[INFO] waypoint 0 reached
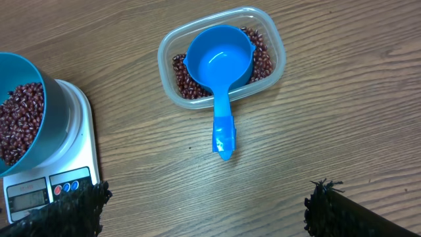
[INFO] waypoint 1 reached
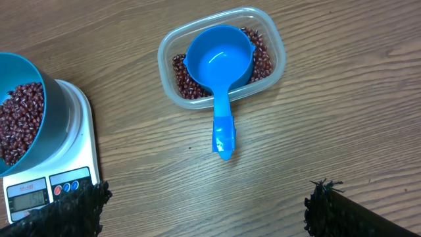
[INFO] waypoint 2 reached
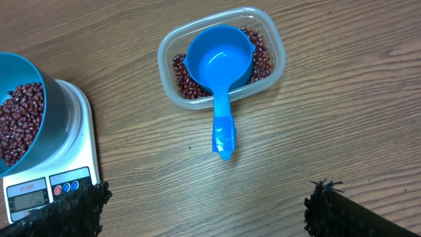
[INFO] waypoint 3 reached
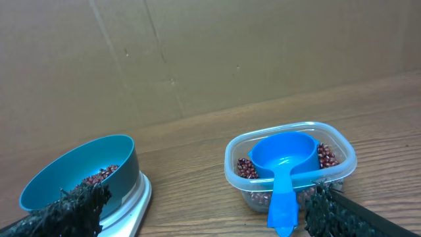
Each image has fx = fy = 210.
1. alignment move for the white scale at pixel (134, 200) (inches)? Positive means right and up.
-4.6, -7.3
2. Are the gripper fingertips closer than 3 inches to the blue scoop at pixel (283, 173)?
No
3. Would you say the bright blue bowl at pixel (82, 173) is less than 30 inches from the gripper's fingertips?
Yes
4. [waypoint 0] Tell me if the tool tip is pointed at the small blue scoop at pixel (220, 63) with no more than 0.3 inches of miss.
No
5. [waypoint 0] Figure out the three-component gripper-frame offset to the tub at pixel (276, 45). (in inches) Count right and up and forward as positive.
3.3, 1.6, 8.3
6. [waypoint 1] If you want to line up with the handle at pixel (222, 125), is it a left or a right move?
right
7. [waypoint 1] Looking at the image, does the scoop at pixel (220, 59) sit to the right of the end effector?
Yes
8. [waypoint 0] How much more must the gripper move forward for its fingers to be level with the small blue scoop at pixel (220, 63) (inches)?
9.8
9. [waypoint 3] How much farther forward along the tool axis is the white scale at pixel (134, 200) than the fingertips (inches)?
6.9
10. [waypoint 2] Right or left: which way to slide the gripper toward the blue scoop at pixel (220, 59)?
right
